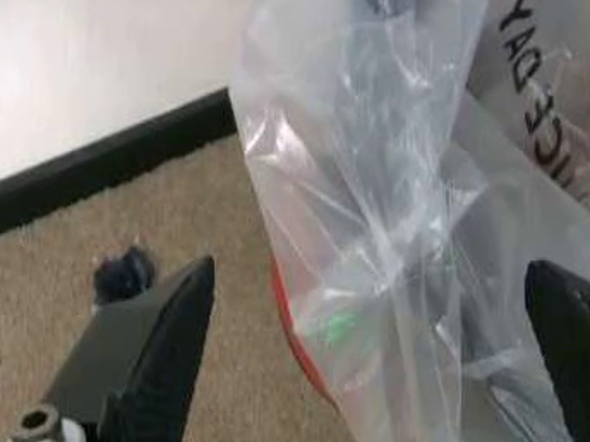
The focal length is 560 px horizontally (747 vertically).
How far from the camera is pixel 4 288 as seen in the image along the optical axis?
1.738 feet

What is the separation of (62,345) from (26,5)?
21.8 centimetres

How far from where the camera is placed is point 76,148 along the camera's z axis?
53.5cm

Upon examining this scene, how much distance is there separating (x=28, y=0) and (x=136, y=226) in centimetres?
19.1

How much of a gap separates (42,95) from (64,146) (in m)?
0.055

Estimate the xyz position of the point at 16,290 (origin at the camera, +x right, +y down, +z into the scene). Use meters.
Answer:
(-0.259, 0.050, 0.530)

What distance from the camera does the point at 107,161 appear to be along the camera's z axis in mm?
558

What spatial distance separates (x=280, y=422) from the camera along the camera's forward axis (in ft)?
1.619

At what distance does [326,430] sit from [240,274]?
14.3cm

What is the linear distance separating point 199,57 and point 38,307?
0.229 metres

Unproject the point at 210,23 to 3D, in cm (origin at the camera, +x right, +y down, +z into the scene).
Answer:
(-7.5, -13.1, 51.5)

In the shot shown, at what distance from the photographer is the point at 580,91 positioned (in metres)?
0.275

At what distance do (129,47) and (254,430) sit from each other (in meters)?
0.271

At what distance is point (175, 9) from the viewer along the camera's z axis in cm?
48.8

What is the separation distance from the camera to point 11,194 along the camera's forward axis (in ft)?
1.730

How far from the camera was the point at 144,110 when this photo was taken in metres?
0.545

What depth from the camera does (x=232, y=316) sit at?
1.748 feet

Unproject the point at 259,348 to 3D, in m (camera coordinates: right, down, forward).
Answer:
(-0.033, 0.091, 0.521)
